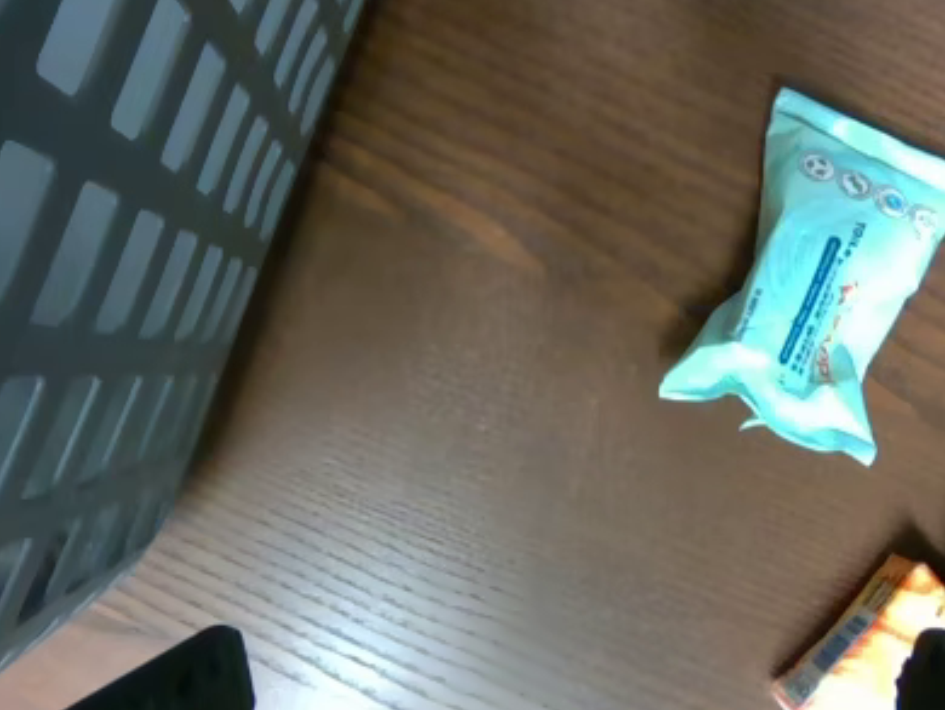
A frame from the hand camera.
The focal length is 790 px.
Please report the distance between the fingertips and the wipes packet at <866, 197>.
About 244 mm.

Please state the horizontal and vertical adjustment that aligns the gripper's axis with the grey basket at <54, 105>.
Left: 75 mm, then up: 60 mm.

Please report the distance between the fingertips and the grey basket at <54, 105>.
About 109 mm.

